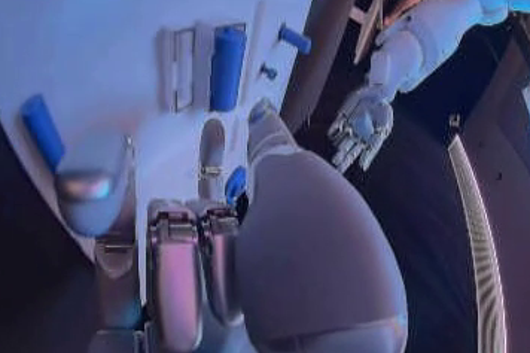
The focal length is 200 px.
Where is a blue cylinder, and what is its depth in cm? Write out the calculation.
Pixel: (227, 66)
Edge pixels: (212, 66), (242, 69)
Size in the image = √((242 − 212)² + (69 − 66)²) = 30 px
Real size ≈ 2.6 cm
Depth = focal length × real size / size in the image = 200 × 2.6 / 30 = 17.3 cm
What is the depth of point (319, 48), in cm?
44.0
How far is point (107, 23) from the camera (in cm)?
8.6
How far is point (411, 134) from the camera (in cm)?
165.5
